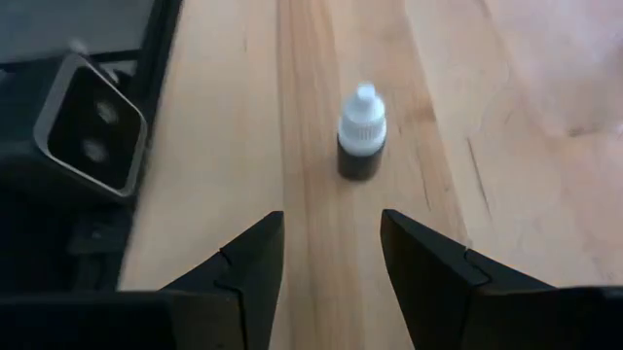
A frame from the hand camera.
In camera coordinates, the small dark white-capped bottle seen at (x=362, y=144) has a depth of 113mm.
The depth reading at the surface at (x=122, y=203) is 131mm.
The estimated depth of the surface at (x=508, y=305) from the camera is 49mm.
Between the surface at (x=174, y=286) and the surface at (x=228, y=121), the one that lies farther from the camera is the surface at (x=228, y=121).
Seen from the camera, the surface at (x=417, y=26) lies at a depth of 181mm.
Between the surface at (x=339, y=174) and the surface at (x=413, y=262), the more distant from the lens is the surface at (x=339, y=174).
